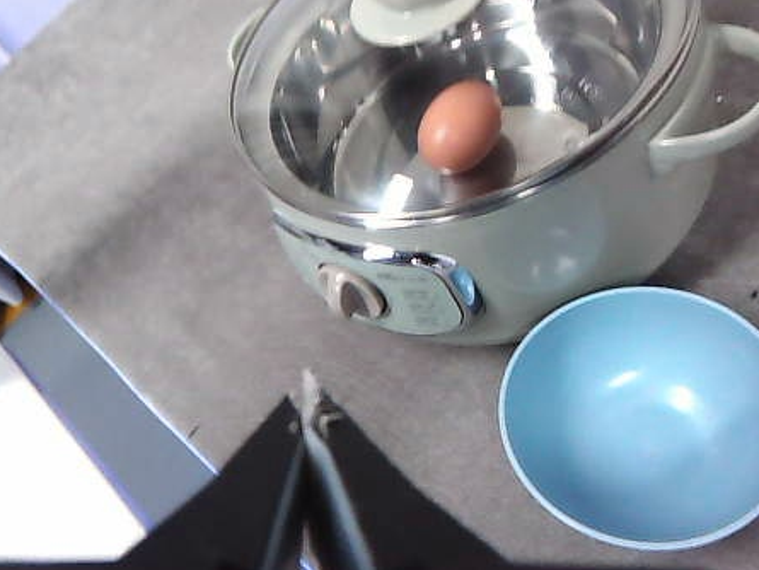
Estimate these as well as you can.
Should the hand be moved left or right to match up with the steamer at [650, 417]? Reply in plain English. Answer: Looks like right.
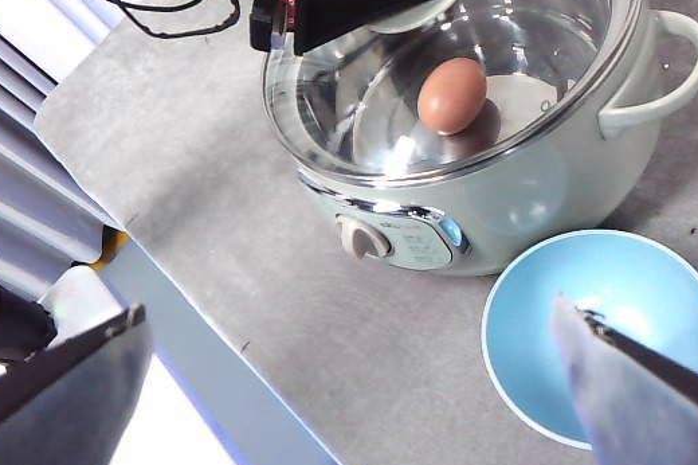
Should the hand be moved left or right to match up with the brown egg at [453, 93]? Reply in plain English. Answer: Looks like right.
